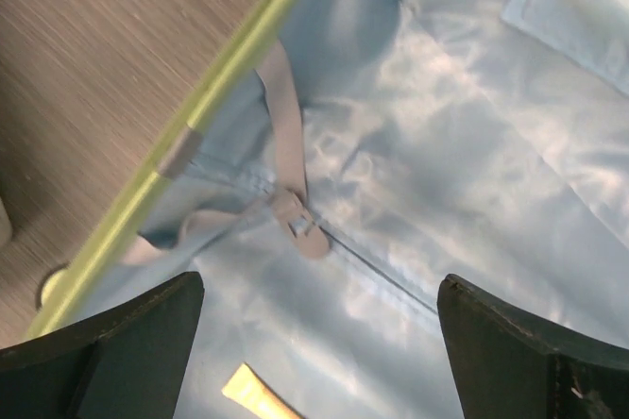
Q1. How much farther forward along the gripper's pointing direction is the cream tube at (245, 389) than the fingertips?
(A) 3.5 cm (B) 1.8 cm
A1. (A) 3.5 cm

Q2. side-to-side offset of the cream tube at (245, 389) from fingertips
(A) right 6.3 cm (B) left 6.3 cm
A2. (B) left 6.3 cm

